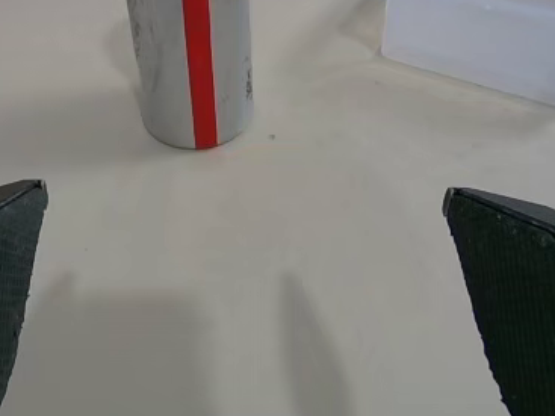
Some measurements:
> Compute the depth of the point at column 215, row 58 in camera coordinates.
Approx. 21.0 centimetres.
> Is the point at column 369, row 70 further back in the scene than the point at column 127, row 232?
Yes.
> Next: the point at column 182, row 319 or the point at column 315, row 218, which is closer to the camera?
The point at column 182, row 319.
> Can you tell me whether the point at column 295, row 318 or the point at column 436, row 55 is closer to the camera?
The point at column 295, row 318.
